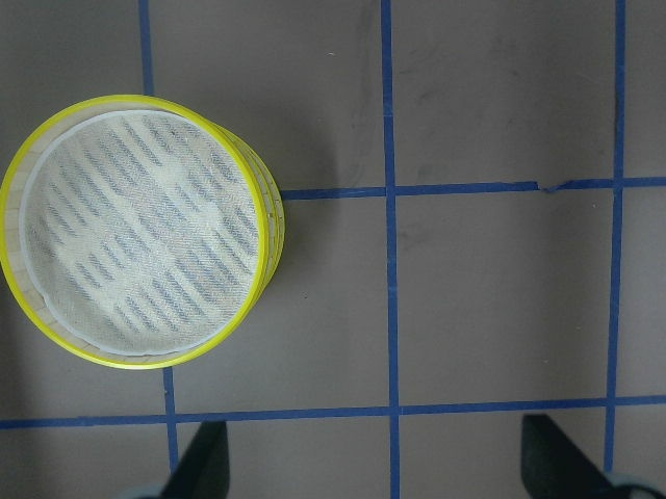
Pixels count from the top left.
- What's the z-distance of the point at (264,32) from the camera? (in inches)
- Estimated at 18.9 inches.
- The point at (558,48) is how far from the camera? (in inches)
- Looks like 18.9 inches.
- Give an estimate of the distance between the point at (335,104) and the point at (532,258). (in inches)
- Looks like 10.2 inches.
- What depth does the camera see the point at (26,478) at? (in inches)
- I'd say 20.9 inches.
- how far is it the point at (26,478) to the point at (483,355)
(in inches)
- It comes to 20.5 inches.
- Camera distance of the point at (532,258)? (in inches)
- Its depth is about 20.0 inches.
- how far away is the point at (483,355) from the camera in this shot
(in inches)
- Close to 20.4 inches.
